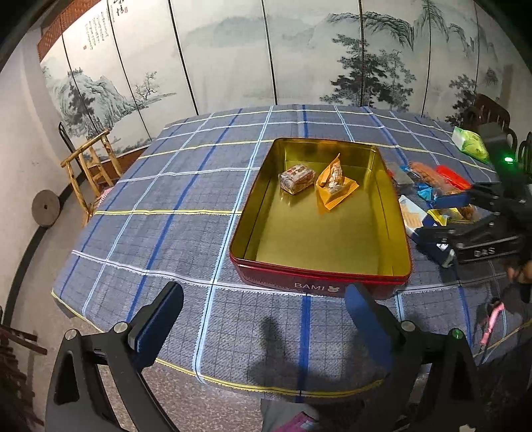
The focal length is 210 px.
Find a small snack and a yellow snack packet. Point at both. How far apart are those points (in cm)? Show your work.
Small snack: at (296, 179), depth ~ 28.3 cm
Yellow snack packet: at (333, 188), depth ~ 26.5 cm
Offset in the image plane ~ 5.1 cm
Depth offset = 28.3 - 26.5 = 1.8 cm
Distance = sqrt(offset in the image plane**2 + depth offset**2) = sqrt(5.1**2 + 1.8**2) = 5.4 cm
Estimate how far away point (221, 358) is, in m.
0.165
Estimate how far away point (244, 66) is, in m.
0.859
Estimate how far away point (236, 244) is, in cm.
20.7
